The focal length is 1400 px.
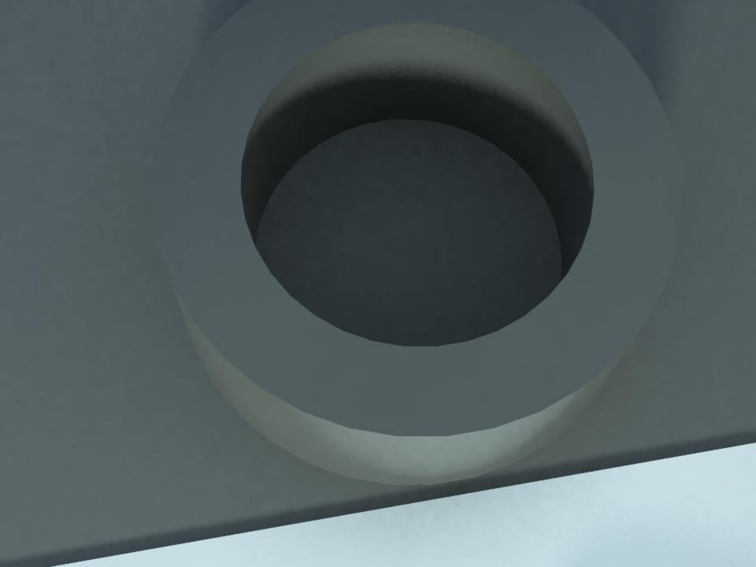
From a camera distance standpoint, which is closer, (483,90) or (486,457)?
(486,457)

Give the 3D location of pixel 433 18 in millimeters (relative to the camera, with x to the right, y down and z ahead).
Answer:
(12, -59, 313)

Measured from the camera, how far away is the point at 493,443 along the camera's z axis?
0.296 metres

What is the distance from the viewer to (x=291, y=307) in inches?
11.38

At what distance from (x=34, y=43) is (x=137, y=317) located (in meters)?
0.081

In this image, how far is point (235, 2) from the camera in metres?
0.368

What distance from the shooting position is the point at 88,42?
1.192 feet

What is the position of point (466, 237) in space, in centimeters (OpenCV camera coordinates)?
(2.2, -1.1, 34.7)

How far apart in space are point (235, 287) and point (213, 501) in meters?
0.060

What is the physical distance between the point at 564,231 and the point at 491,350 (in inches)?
2.49

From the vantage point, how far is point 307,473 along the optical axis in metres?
0.326

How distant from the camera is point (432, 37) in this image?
0.318 m

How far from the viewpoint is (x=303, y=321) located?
0.288 meters

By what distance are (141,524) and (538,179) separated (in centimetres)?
12.8

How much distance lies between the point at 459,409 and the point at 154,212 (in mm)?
77

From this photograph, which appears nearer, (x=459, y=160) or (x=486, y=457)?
(x=486, y=457)

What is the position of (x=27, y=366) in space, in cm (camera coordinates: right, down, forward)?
(-8.4, 2.0, 33.3)

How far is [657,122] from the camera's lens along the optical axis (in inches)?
12.02

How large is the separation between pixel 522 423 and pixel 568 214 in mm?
65

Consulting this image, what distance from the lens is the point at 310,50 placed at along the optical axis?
12.19 inches
